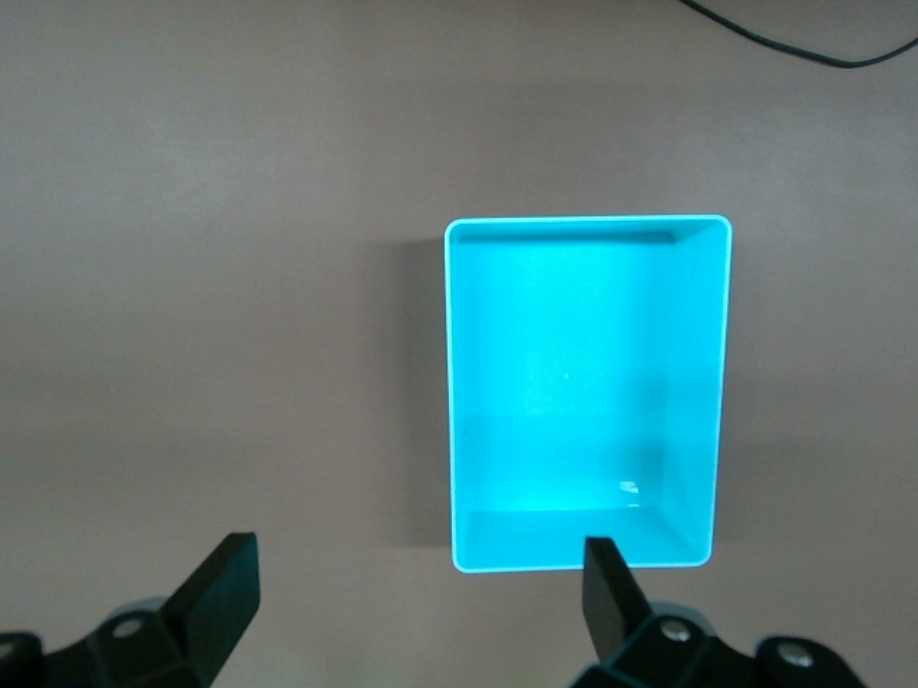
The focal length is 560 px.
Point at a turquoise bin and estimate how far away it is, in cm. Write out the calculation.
Position in the image: (588, 321)
Edges: (450, 395), (721, 392)
Size in the image = √((721 − 450)² + (395 − 392)²) = 271 px
True size ≈ 25.2 cm
Distance from the camera = focal length × true size / size in the image = 560 × 25.2 / 271 = 52.1 cm
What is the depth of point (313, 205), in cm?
53.5
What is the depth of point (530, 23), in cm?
50.9
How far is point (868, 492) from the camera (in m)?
0.584
